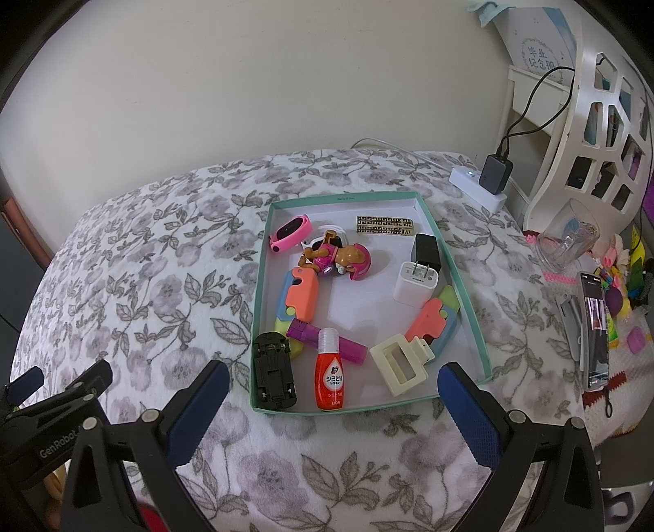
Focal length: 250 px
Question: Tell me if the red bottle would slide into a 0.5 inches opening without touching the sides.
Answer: nope

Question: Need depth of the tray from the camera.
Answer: 11.3 inches

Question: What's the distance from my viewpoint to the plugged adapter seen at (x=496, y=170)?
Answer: 12.8 inches

